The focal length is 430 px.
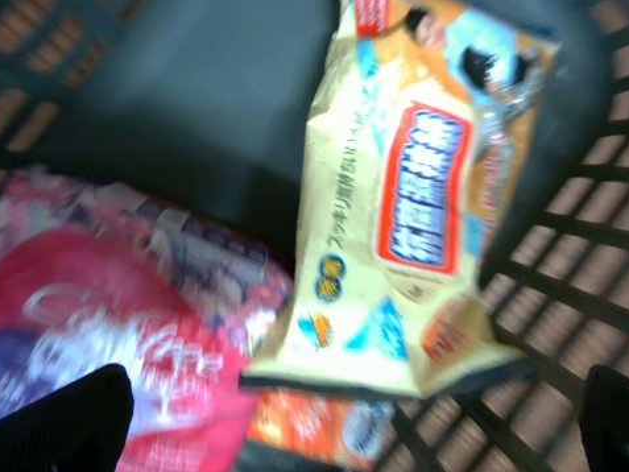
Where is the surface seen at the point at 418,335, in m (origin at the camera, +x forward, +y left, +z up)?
(0.197, -0.049, -0.047)

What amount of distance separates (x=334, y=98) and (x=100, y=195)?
10.8 centimetres

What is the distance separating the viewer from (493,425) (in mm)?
190

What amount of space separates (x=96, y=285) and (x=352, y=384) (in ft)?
0.368

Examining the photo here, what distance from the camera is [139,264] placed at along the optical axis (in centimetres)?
17.9

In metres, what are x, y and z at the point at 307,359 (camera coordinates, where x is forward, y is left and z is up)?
(0.183, 0.002, -0.053)

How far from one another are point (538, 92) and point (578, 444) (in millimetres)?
232

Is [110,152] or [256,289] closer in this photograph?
[256,289]

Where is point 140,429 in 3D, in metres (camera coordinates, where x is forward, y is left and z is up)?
(0.068, 0.027, -0.030)

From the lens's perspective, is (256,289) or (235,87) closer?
(256,289)

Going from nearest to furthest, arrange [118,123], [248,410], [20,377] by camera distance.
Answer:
[20,377] → [248,410] → [118,123]

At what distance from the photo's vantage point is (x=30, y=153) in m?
0.205

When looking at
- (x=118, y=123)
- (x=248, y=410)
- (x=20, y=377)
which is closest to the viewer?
(x=20, y=377)

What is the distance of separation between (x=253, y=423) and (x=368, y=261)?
0.104 metres

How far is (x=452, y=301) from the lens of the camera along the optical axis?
0.205 meters

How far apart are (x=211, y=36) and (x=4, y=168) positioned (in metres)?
0.112

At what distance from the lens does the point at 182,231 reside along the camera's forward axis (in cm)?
18.6

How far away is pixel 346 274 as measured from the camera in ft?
0.637

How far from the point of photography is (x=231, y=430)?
19.7 centimetres

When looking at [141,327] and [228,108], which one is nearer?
[141,327]

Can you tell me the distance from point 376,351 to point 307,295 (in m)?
0.040

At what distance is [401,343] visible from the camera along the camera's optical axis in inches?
7.64

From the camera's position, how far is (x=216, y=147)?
0.231 m
